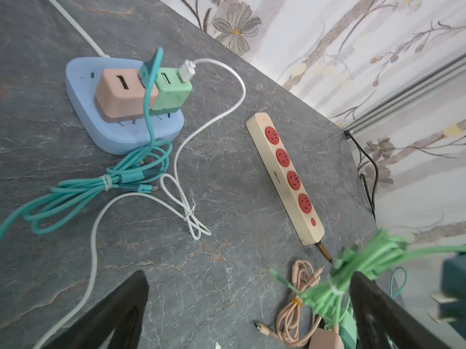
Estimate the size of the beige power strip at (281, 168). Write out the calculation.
Actual span ≈ 24.0 cm
Endpoints: (255, 114), (316, 242)
Apparent span = sqrt((316 - 255)^2 + (242 - 114)^2) = 142 px
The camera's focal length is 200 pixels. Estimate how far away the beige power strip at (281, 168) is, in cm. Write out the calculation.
Depth = focal length * actual span / apparent span = 200 * 24.0 / 142 = 33.8 cm
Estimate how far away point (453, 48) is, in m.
0.566
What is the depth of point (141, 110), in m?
0.193
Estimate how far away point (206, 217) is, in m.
0.251
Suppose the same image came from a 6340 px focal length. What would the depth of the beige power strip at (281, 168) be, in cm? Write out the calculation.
Depth = focal length * actual span / apparent span = 6340 * 24.0 / 142 = 1071.5 cm
